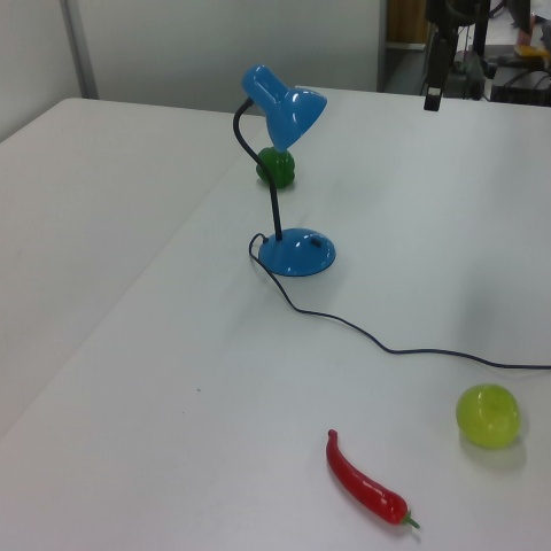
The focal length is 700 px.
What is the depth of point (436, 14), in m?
0.952
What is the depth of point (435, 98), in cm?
99.1
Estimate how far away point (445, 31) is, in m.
0.957
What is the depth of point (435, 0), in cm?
94.5
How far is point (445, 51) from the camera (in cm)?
94.0
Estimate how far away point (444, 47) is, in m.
0.939
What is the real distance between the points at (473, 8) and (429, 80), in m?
0.110
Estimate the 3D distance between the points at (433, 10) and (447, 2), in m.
0.023
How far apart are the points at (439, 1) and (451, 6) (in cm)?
1.8
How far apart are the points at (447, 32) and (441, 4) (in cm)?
3.8
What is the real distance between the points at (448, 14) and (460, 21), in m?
0.020
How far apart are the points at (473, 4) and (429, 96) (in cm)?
13.2
